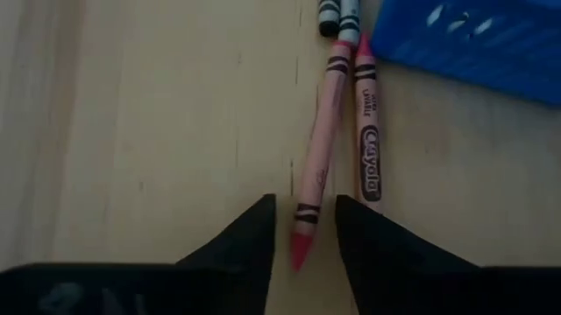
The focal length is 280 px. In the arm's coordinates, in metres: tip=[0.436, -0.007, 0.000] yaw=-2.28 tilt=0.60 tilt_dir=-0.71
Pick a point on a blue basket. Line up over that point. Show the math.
Blue basket: pixel (474, 39)
Spot straight below the gripper: (308, 209)
Gap right in the picture ≈ 0.050 m
Gap up in the picture ≈ 0.049 m
Picture right, in the arm's axes = (cos(yaw), sin(yaw)) = (cos(-2.28), sin(-2.28)) = (-0.651, -0.759)
Picture up, in the arm's axes = (-sin(yaw), cos(yaw)) = (0.759, -0.651)
Move = gap right × picture right + gap up × picture up = 0.050 × (-0.651, -0.759) + 0.049 × (0.759, -0.651) = (0.005, -0.070) m
New position = tip + move = (0.436, -0.007) + (0.005, -0.070) = (0.441, -0.077) m
Distance to move = √(0.005² + (-0.070)²) = 0.070 m
Lined up before moving (within 0.02 m)? 0.070 ≥ 0.02, so no
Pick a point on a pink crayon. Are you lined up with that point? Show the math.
Pink crayon: pixel (317, 150)
Spot straight below the gripper: (308, 209)
Gap right in the picture ≈ 0.004 m
Gap up in the picture ≈ 0.022 m
Picture right, in the arm's axes = (cos(yaw), sin(yaw)) = (cos(-2.28), sin(-2.28)) = (-0.651, -0.759)
Picture up, in the arm's axes = (-sin(yaw), cos(yaw)) = (0.759, -0.651)
Move = gap right × picture right + gap up × picture up = 0.004 × (-0.651, -0.759) + 0.022 × (0.759, -0.651) = (0.014, -0.017) m
New position = tip + move = (0.436, -0.007) + (0.014, -0.017) = (0.450, -0.024) m
Distance to move = √(0.014² + (-0.017)²) = 0.022 m
Lined up (within 0.02 m)? 0.022 ≥ 0.02, so no
